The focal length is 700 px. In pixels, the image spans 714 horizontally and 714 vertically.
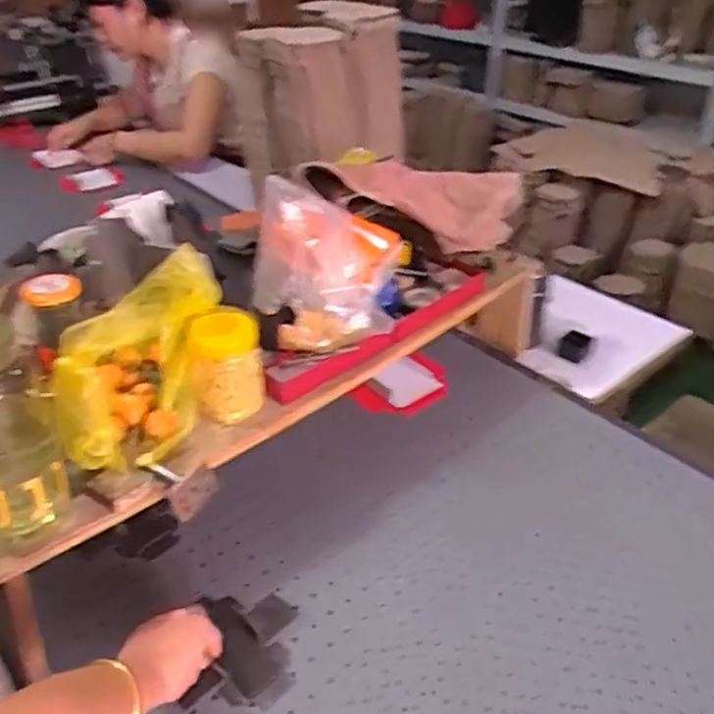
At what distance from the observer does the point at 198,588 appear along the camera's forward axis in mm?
842

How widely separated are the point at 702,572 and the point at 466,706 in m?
0.326

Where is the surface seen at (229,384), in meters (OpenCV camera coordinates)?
(-0.145, 0.032, 0.794)

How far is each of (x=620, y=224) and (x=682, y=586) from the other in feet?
7.179

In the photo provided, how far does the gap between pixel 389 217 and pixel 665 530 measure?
56.1 cm

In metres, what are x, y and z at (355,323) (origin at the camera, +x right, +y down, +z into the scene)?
(-0.002, -0.044, 0.910)

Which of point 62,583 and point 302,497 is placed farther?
point 302,497

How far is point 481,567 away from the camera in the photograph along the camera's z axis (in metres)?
0.839

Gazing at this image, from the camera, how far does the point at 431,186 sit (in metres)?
1.009

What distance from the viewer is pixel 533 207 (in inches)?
103.03

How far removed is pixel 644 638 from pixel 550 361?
53.5cm

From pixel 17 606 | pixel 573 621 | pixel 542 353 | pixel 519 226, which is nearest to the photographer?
pixel 17 606

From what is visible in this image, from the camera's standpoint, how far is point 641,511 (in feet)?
2.911

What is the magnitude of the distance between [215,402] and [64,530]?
208 millimetres

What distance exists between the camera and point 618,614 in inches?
30.57

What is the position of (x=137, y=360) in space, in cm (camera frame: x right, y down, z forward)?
(-26.9, 0.4, 85.8)

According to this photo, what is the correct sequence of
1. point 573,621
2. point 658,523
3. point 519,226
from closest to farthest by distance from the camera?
point 573,621
point 658,523
point 519,226

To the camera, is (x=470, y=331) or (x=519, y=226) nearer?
(x=470, y=331)

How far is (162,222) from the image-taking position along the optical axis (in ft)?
3.648

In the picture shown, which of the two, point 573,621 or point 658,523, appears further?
point 658,523

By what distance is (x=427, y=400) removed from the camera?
1141 mm

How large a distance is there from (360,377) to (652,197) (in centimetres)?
222.8

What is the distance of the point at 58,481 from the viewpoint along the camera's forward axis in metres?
0.666
